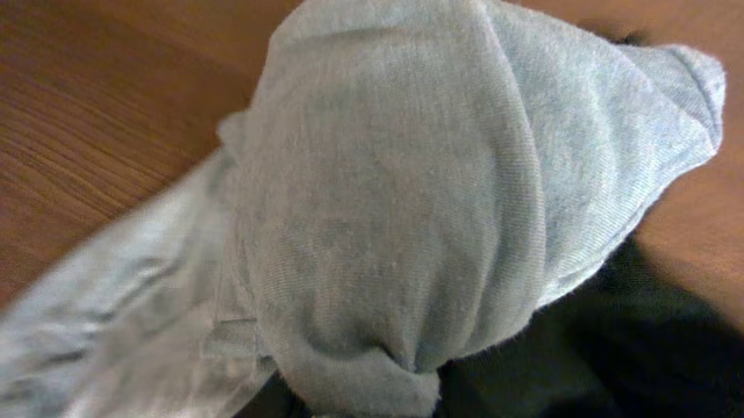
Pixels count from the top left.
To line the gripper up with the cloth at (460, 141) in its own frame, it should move 2.3 cm right and 4.6 cm up.
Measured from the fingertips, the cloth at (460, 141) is 5.6 cm away.
